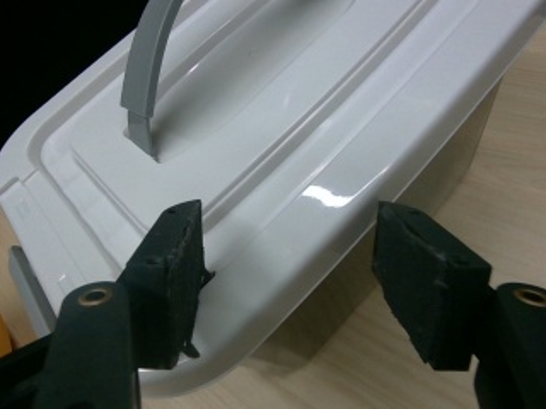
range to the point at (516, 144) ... 9.7 inches.
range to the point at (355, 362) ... 8.0 inches.
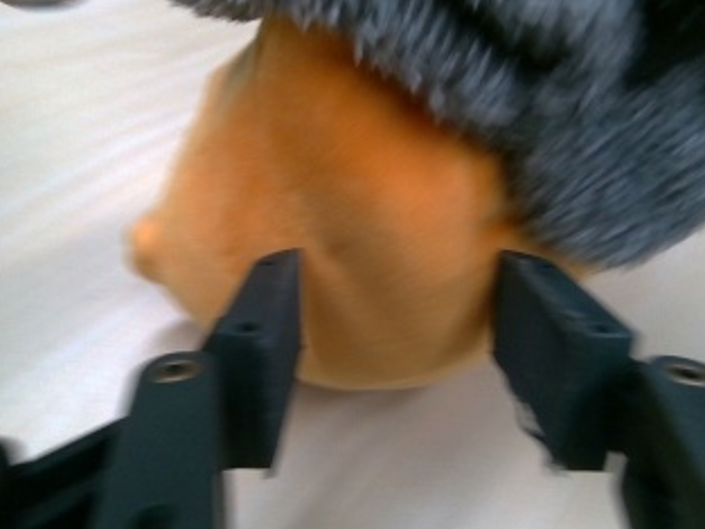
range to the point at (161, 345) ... 6.6 inches.
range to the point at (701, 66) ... 3.4 inches.
